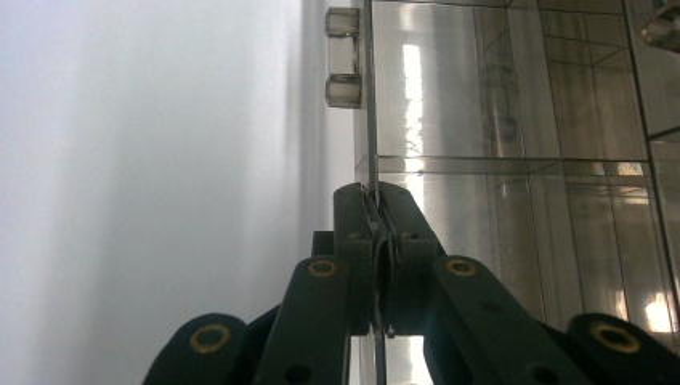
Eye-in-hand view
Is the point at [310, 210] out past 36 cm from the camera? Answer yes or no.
no
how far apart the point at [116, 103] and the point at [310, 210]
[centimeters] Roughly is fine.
As the crow flies, the point at [116, 103] to the point at [310, 210] is 9 cm.
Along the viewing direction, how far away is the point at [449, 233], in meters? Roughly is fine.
The point at [449, 233] sits 0.16 m from the camera.
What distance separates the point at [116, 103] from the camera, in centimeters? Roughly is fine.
Along the camera's viewing axis, the point at [116, 103] is 14 cm out.
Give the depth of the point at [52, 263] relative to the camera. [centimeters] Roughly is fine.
Measured from the camera, the point at [52, 263] is 13 cm away.
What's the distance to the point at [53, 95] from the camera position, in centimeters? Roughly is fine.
Along the camera's viewing axis, the point at [53, 95] is 14 cm out.
